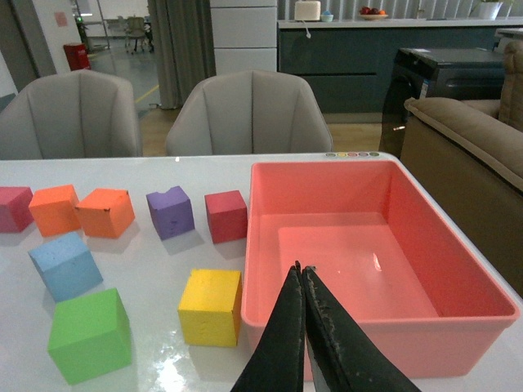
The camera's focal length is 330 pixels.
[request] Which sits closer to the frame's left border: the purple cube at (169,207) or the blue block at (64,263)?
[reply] The blue block
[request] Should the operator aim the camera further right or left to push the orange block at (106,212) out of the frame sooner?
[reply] Right
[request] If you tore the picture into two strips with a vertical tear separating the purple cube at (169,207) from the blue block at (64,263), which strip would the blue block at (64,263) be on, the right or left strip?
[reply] Left
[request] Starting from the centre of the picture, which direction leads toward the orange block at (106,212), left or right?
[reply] Left
